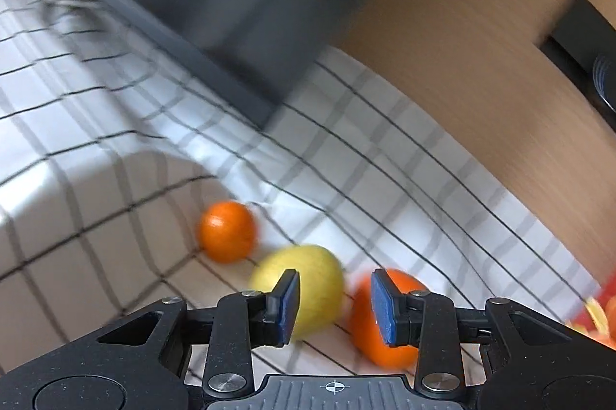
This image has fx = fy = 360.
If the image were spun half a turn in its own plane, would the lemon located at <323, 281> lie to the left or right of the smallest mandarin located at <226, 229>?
left
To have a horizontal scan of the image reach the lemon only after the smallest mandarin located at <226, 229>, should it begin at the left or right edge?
left
